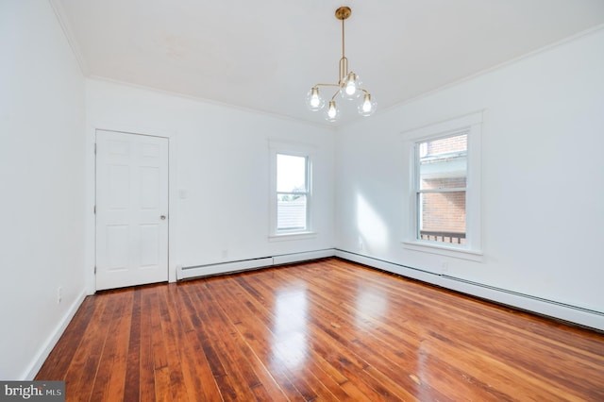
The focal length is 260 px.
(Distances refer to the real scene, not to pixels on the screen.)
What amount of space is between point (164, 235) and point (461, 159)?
4.32m

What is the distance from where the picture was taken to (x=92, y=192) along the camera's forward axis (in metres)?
3.27

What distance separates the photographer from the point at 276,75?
325 centimetres

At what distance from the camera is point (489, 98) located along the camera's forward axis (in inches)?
122

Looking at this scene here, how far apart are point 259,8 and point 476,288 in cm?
383

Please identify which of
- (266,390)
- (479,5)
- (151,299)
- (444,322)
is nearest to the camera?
(266,390)

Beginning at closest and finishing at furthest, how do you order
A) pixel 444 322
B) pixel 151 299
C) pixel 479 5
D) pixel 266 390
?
pixel 266 390, pixel 479 5, pixel 444 322, pixel 151 299

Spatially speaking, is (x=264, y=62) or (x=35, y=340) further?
(x=264, y=62)

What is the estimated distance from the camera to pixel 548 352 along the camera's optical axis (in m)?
2.03

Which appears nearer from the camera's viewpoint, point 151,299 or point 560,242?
point 560,242

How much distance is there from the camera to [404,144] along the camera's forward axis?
4086 millimetres

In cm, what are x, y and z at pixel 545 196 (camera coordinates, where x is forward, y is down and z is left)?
(269, -4, -257)

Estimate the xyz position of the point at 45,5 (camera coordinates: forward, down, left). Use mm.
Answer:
(1944, -1490, 1949)

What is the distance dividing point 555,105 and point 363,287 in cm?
295

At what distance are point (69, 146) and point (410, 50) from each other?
12.0ft

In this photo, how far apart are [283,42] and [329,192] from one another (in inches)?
131

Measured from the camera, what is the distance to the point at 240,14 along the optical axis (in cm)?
220

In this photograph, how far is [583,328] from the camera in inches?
94.4

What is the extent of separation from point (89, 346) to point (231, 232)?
92.5 inches

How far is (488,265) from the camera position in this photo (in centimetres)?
312

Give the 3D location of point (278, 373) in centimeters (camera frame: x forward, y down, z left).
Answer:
(178, 120, 16)

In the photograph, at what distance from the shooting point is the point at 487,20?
7.41 feet
